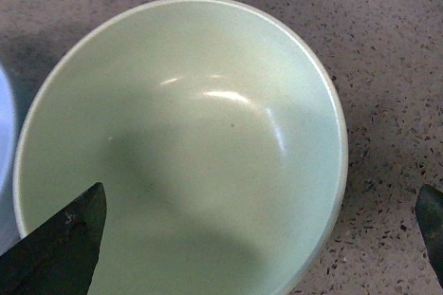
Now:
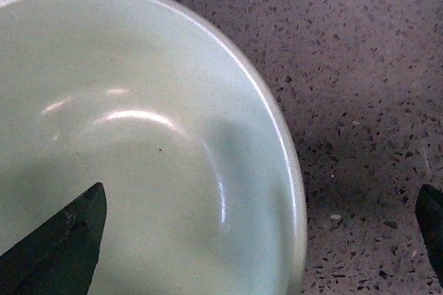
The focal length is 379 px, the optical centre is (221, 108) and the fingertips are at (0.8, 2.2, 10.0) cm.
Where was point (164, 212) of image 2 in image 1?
[233, 172]
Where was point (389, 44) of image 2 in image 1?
[414, 54]
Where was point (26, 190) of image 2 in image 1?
[129, 150]
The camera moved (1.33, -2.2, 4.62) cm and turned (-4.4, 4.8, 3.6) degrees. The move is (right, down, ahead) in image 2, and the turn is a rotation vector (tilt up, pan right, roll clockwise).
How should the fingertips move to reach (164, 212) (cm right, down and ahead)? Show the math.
Same point in image 1: (233, 172)
Lens distortion: small
Corrected for the turn = (233, 172) rotated by (4.4, -4.8, -3.6) degrees = (204, 143)
Parallax in y = 143 − 212 = -69 px
Pixels from centre = 143 − 108 = 35 px
Depth = (focal length × move down − pixels from centre × move ahead) ÷ parallax = (379 × (-2.2) − 35 × 4.62) ÷ (-69) = (-833.8 − 161.7) ÷ (-69) = -995.5 ÷ (-69) = 14.4 cm
Right of the camera = (x − centre x) × depth ÷ focal length = (164 − 221) × 14.4 ÷ 379 = -2.2 cm
Down from the camera = (y − centre y) × depth ÷ focal length = (212 − 108) × 14.4 ÷ 379 = 4.0 cm
From the fingertips = (right, down, depth) − fingertips = (-2.2, 4.0, 14.4) − (0.8, 2.2, 10.0) = (-3.0, 1.8, 4.4) cm
Between the fingers? no
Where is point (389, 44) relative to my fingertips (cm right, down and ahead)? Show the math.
Same point in image 1: (414, 54)
Lens distortion: small
Corrected for the turn = (414, 54) rotated by (4.4, -4.8, -3.6) degrees = (374, 16)
Parallax in y = 16 − 44 = -28 px
Pixels from centre = 16 − 108 = -92 px
Depth = (focal length × move down − pixels from centre × move ahead) ÷ parallax = (379 × (-2.2) − (-92) × 4.62) ÷ (-28) = (-833.8 − (-425.04)) ÷ (-28) = -408.76 ÷ (-28) = 14.6 cm
Right of the camera = (x − centre x) × depth ÷ focal length = (389 − 221) × 14.6 ÷ 379 = 6.5 cm
Down from the camera = (y − centre y) × depth ÷ focal length = (44 − 108) × 14.6 ÷ 379 = -2.5 cm
From the fingertips = (right, down, depth) − fingertips = (6.5, -2.5, 14.6) − (0.8, 2.2, 10.0) = (5.7, -4.7, 4.6) cm
Between the fingers? no
